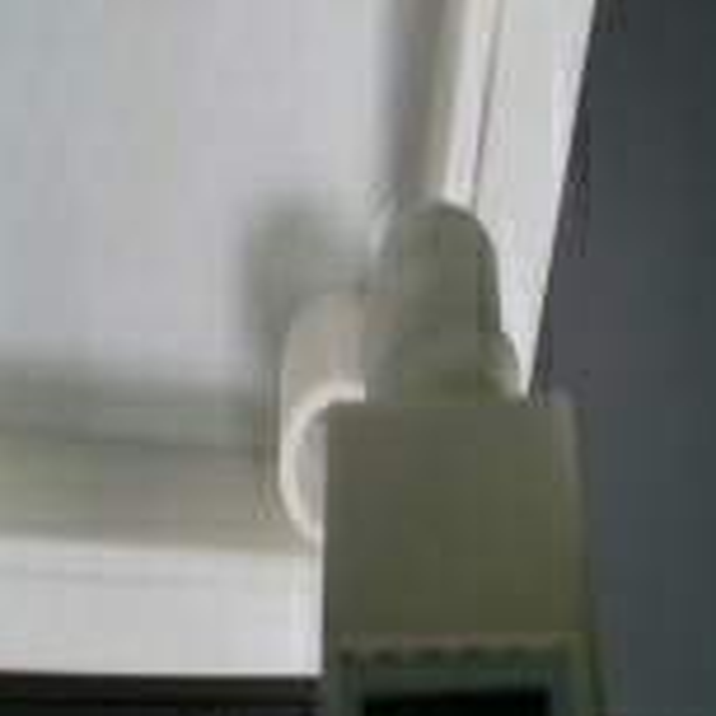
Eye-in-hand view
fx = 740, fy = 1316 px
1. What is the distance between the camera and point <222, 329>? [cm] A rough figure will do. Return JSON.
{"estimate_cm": 21}
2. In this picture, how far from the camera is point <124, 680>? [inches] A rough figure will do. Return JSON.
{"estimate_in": 10}
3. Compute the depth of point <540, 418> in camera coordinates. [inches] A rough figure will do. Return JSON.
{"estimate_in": 3}
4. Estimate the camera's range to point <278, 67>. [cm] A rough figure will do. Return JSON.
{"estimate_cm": 19}
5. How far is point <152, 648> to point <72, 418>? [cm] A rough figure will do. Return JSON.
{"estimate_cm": 4}
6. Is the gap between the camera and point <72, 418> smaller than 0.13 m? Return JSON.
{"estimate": false}
